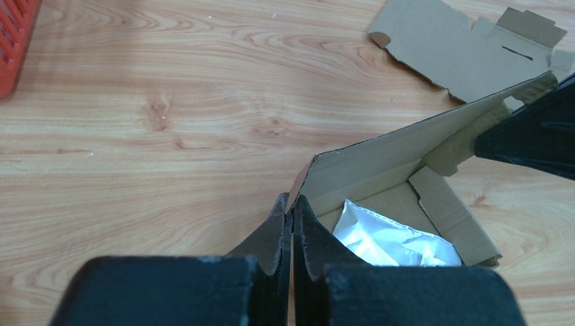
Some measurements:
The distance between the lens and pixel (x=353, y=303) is 3 cm.
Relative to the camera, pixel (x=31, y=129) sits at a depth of 21 cm.
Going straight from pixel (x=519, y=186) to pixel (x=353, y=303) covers 33 cm.
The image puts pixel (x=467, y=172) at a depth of 28 cm.
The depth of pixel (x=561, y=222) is 28 cm.
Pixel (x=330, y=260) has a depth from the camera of 8 cm.
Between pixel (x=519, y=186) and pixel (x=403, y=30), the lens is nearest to pixel (x=519, y=186).
